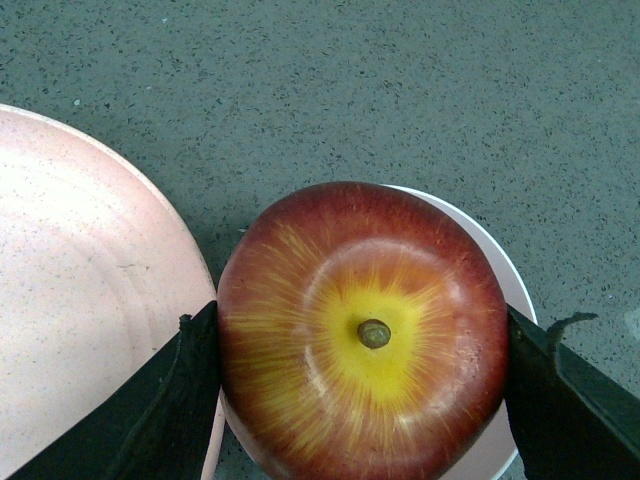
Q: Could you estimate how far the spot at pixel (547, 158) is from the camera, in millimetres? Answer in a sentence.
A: The z-distance from the camera to the spot at pixel (547, 158) is 255 mm.
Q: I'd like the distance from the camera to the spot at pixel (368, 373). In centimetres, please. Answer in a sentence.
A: From where the picture was taken, the spot at pixel (368, 373) is about 8.1 cm away.
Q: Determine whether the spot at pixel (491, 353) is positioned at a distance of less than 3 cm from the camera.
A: no
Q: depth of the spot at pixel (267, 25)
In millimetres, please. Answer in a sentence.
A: The depth of the spot at pixel (267, 25) is 243 mm.
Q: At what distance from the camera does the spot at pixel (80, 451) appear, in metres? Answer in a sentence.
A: From where the picture was taken, the spot at pixel (80, 451) is about 0.058 m away.
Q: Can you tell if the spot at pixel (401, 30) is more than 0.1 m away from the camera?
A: yes
